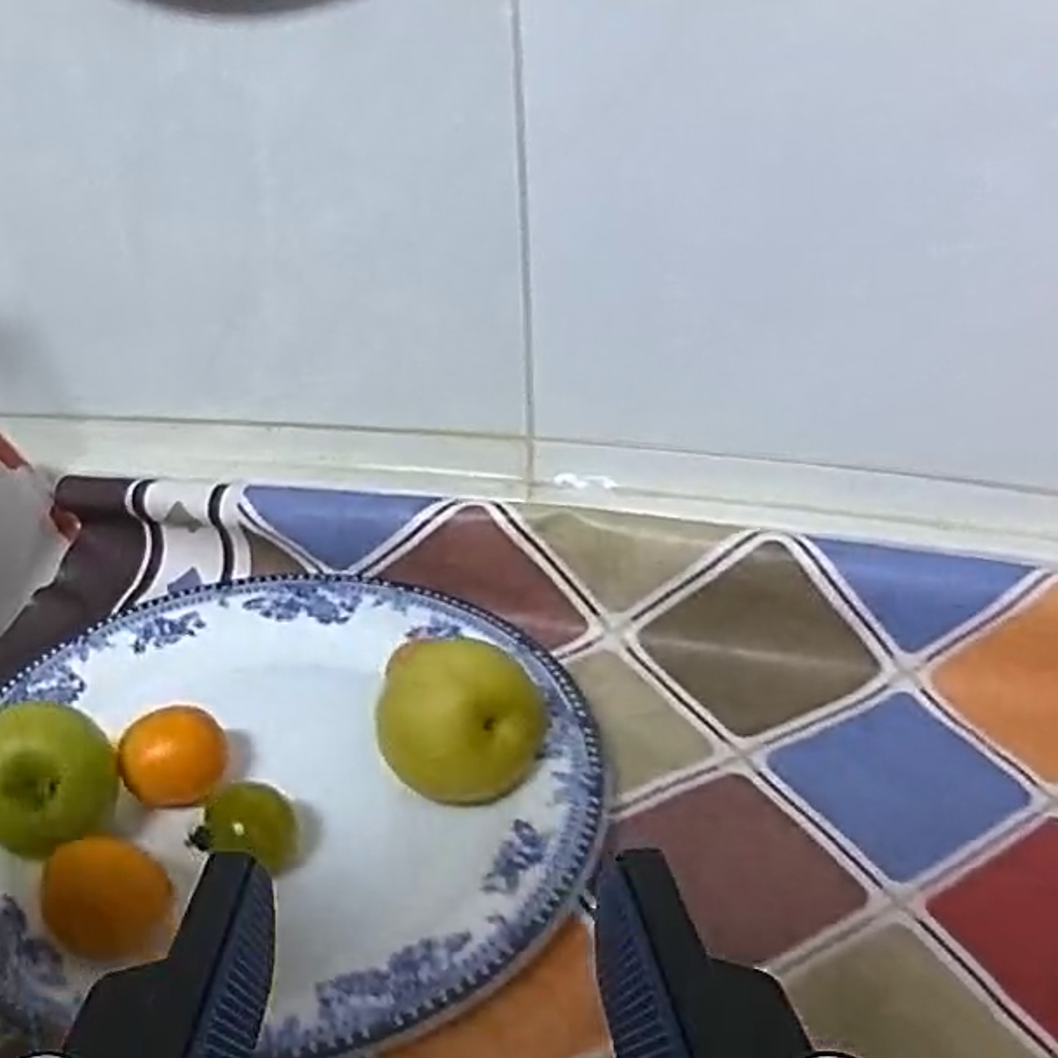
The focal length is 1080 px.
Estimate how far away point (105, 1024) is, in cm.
8.6
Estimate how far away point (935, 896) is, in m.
0.28
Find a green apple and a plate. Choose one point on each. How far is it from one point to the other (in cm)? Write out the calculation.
Green apple: at (462, 715), depth ≈ 30.8 cm
Plate: at (403, 912), depth ≈ 29.3 cm
Offset in the image plane ≈ 5.7 cm
Depth offset = 30.8 - 29.3 = 1.5 cm
Total distance = √(offset in the image plane² + depth offset²) = √(5.7² + 1.5²) = 5.9 cm
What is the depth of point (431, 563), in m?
0.40
